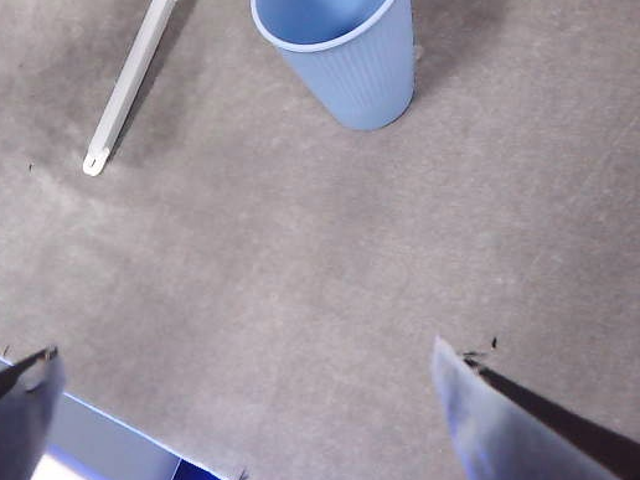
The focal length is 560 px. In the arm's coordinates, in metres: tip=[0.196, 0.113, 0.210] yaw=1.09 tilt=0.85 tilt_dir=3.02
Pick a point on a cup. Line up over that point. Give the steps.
Cup: at (342, 44)
Going straight down, the gripper lands at: (387, 441)
Error right in the image ≈ 0.012 m (measured parallel to the ground, though from here the point appears left of the landing spot)
Error up in the image ≈ 0.171 m
Image right, in the arm's axes = (cos(yaw), sin(yaw)) = (cos(1.09), sin(1.09)) = (0.462, 0.887)
Image up, in the arm's axes = (-sin(yaw), cos(yaw)) = (-0.887, 0.462)
Move = error right * image right + error up * image up = 0.012 * (0.462, 0.887) + 0.171 * (-0.887, 0.462) = (-0.146, 0.090) m
Target = tip + move = (0.196, 0.113) + (-0.146, 0.090) = (0.050, 0.203) m
Length of the move = sqrt((-0.146)^2 + 0.090^2) = 0.172 m
Lined up before the move (within 0.02 m)? 0.172 >= 0.02, so no
